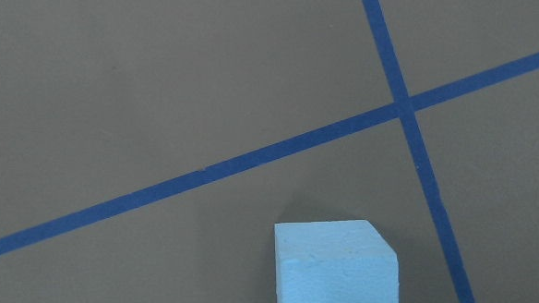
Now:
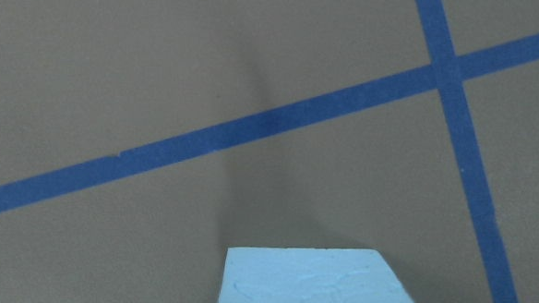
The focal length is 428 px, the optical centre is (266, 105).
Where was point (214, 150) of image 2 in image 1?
[263, 163]
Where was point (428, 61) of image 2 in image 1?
[392, 101]
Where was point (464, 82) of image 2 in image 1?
[415, 112]
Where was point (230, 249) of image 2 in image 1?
[276, 224]
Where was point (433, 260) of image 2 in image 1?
[402, 225]
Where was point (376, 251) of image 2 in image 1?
[366, 220]
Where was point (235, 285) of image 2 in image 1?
[285, 241]
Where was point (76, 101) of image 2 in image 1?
[176, 137]
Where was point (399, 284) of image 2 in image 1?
[378, 236]
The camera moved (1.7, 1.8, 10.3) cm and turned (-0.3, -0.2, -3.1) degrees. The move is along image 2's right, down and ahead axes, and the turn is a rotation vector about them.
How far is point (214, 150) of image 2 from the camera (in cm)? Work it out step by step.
Same point in image 1: (263, 163)
Lens distortion: small
With the camera's turn undone = (263, 163) rotated by (0.3, 0.2, 3.1) degrees = (261, 161)
Disparity in x = 261 - 214 = 47 px
Pixels from centre = 261 - 266 = -5 px
Depth = (focal length * move right - pixels from centre * move ahead) / disparity = (428 * 1.7 - (-5) * 10.3) / 47 = (727.6 - (-51.5)) / 47 = 779.1 / 47 = 16.6 cm
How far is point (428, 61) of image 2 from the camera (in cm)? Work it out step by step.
Same point in image 1: (392, 101)
Lens distortion: small
With the camera's turn undone = (392, 101) rotated by (0.3, 0.2, 3.1) degrees = (394, 106)
Disparity in y = 106 - 61 = 45 px
Pixels from centre = 106 - 105 = 1 px
Depth = (focal length * move down - pixels from centre * move ahead) / disparity = (428 * 1.8 - 1 * 10.3) / 45 = (770.4 - 10.3) / 45 = 760.1 / 45 = 16.9 cm
